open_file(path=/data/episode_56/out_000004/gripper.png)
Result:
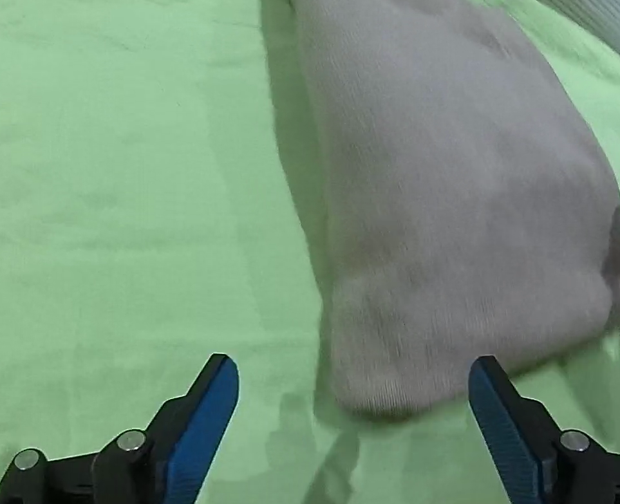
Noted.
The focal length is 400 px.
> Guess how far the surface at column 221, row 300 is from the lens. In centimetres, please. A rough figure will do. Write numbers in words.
Sixteen centimetres
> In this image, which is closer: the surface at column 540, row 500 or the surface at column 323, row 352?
The surface at column 540, row 500
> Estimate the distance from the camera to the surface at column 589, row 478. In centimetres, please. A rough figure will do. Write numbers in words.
Five centimetres
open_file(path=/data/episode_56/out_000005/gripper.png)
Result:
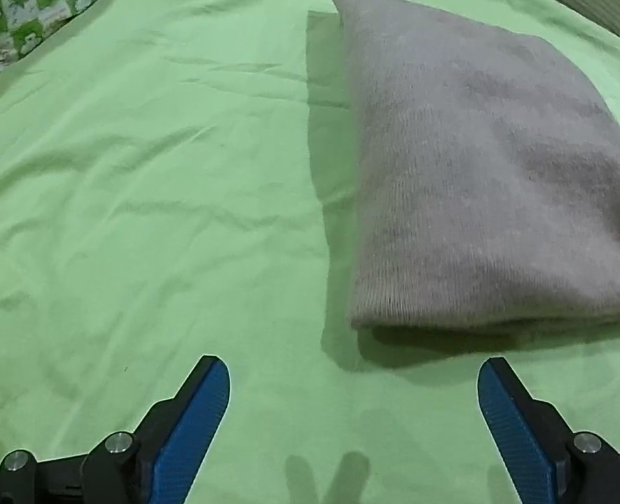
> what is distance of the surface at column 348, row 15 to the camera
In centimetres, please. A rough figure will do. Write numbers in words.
Twenty-seven centimetres
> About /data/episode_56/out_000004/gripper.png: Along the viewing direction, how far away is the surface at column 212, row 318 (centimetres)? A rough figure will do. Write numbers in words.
Fifteen centimetres
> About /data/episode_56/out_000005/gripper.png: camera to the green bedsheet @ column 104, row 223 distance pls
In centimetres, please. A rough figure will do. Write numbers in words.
Twenty-three centimetres
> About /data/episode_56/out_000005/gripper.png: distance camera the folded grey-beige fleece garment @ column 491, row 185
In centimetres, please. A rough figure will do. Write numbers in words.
Nineteen centimetres
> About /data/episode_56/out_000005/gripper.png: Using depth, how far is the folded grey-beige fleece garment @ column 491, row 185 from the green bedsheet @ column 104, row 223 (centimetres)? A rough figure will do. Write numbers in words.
Twenty-three centimetres
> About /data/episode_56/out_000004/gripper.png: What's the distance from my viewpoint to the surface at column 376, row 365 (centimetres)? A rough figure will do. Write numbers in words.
Fifteen centimetres
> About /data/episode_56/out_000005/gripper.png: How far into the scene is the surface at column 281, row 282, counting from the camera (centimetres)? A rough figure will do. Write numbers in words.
Twenty-two centimetres
